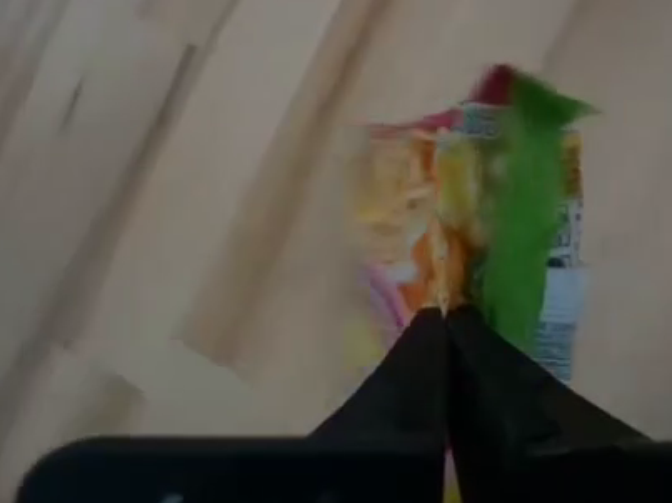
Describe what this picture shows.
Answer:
A blurry view of a dark gripper over a crumpled, colorful packet with a green section, against a light wooden surface.
Measure how much further back the point at (265, 199) is relative to the packet located at (481, 214). Reply in plain English.
Answer:
Roughly 5.0 inches.
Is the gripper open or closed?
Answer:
Closed, or nearly so
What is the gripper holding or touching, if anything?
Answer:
A colorful plastic packet
